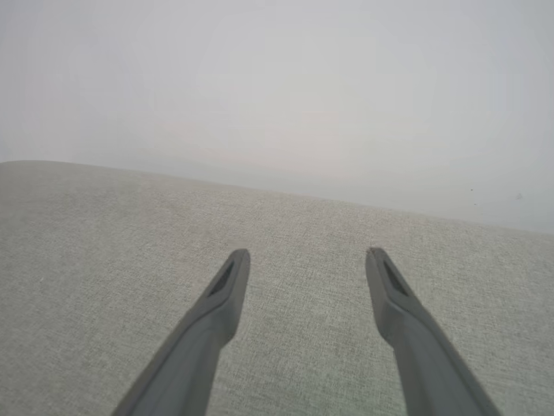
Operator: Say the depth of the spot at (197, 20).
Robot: 39.5 centimetres
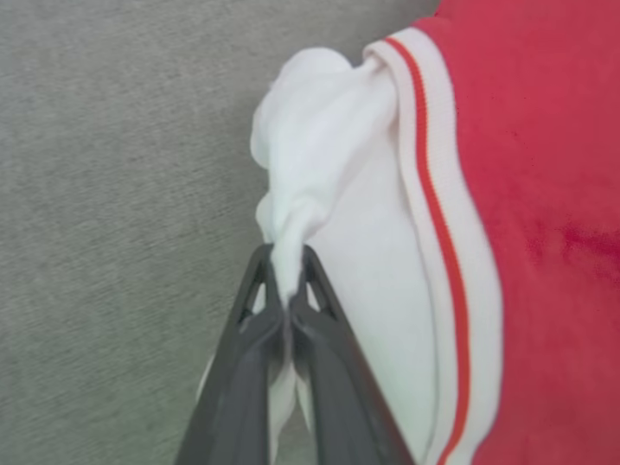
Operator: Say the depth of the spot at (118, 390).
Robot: 14.2 centimetres
